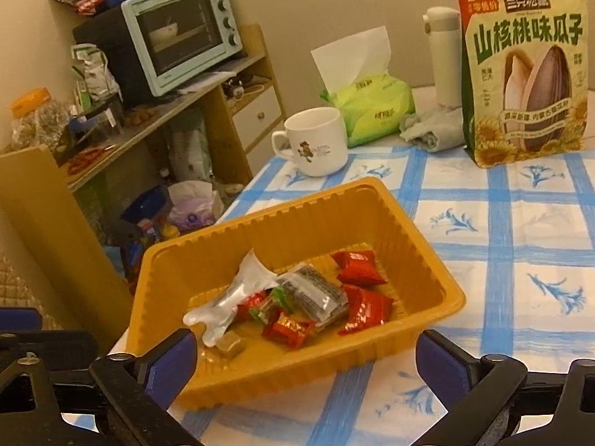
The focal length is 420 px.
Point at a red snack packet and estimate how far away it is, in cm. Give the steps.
Pixel: (368, 307)
Edges: (349, 310), (390, 313)
Span in the image = sqrt((390 - 349)**2 + (313 - 310)**2) = 41 px
Actual span ~ 3.6 cm
Depth = focal length * actual span / span in the image = 420 * 3.6 / 41 = 36.9 cm
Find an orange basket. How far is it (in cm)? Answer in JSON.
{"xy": [185, 271], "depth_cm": 45.5}
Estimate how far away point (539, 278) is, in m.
0.359
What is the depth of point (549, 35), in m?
0.416
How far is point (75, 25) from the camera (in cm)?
104.6
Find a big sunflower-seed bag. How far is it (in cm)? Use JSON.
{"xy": [525, 65], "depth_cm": 44.7}
